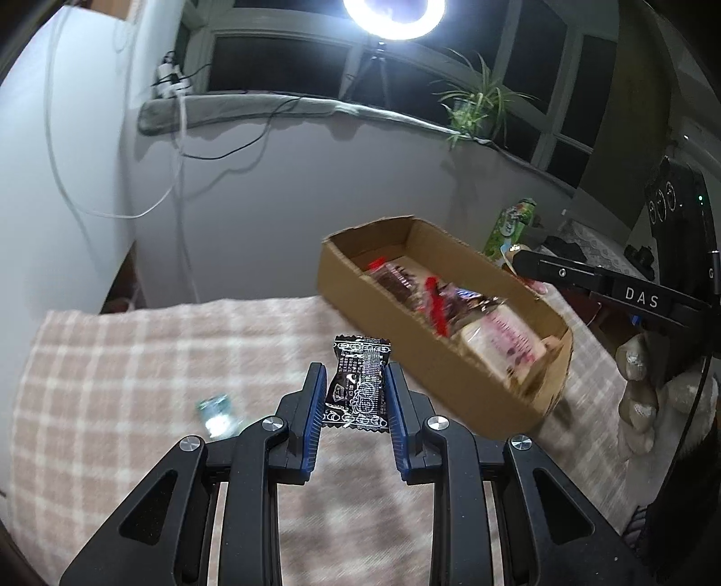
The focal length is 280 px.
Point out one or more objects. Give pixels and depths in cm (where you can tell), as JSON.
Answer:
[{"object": "cardboard box", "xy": [432, 374], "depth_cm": 21.8}, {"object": "checked cloth", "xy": [134, 383], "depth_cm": 16.6}, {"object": "ring light", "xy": [394, 14]}, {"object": "green carton", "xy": [511, 230], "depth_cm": 82.6}, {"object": "small green-white packet", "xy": [217, 414], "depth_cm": 16.9}, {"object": "plant", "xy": [477, 107], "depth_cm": 53.5}]

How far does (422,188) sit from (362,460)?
69.7cm

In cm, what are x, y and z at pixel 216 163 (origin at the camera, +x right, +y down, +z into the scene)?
(-29.5, -29.2, 48.7)

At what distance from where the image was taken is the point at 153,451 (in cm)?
13.5

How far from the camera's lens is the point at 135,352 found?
0.610 feet

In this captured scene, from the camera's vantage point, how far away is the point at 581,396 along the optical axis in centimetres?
24.9

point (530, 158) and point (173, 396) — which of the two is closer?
point (173, 396)

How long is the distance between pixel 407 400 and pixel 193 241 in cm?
65.9

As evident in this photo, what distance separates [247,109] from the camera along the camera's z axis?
1.413 ft

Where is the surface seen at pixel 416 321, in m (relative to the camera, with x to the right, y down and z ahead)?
(0.046, 0.016, 0.205)

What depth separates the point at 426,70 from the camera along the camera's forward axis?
55.3 centimetres

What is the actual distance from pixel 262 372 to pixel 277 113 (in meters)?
0.52

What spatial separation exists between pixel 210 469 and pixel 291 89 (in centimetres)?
142.5

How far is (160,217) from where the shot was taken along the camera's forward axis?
50.7 centimetres

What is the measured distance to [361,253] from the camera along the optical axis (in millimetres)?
327

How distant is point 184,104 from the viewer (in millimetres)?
368

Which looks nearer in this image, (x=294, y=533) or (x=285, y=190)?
(x=294, y=533)
